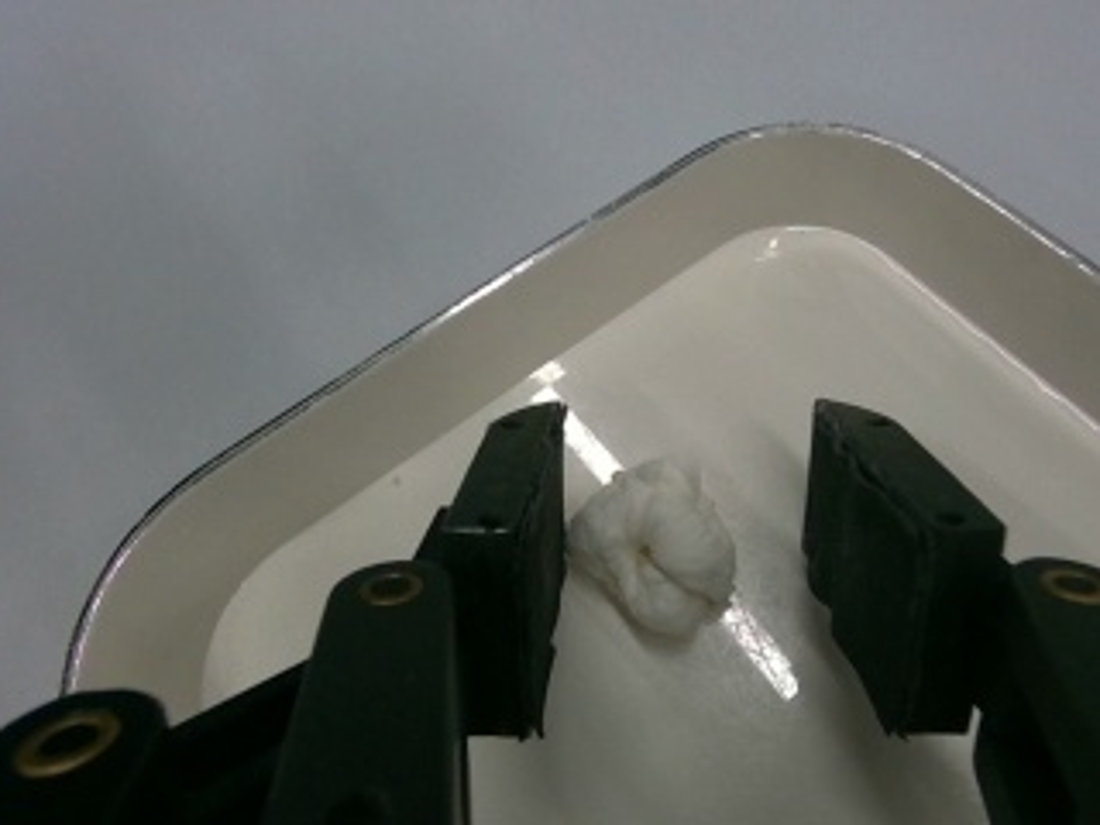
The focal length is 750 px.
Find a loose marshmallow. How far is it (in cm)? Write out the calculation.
Position in the image: (654, 544)
Endpoints: (600, 489), (726, 606)
Apparent span = √((726 - 600)² + (606 - 489)²) = 172 px
Physical span ≈ 2.3 cm
Distance from the camera = focal length · physical span / apparent span = 750 · 2.3 / 172 = 10.0 cm
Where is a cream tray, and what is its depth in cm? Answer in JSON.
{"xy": [414, 390], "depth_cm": 11.8}
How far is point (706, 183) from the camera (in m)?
0.130
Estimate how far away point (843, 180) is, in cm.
13.0
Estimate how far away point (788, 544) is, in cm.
11.1
